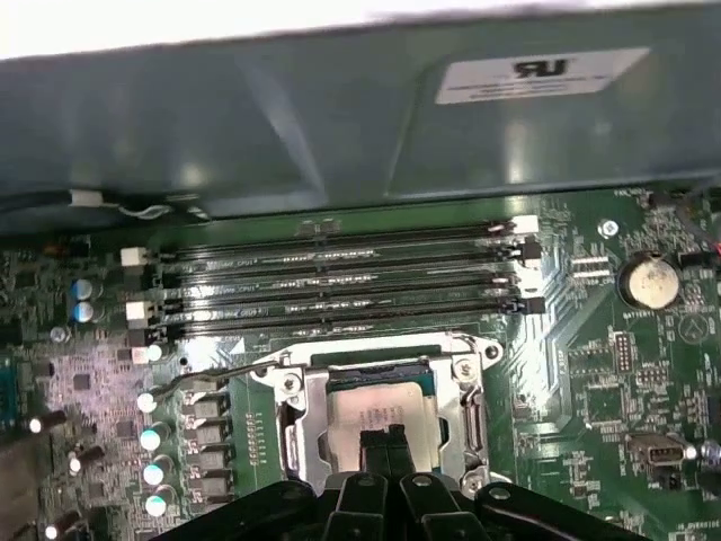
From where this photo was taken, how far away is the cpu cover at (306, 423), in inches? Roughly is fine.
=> It's about 7 in away.
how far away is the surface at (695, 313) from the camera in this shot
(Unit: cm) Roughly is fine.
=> 18 cm from the camera.
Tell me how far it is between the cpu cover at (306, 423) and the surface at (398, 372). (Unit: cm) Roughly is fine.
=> Approximately 4 cm.
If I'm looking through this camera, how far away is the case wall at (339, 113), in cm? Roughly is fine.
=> The camera is 8 cm from the case wall at (339, 113).
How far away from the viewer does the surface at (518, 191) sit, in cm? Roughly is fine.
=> Somewhere near 17 cm.
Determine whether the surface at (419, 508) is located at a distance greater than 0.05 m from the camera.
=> Yep.
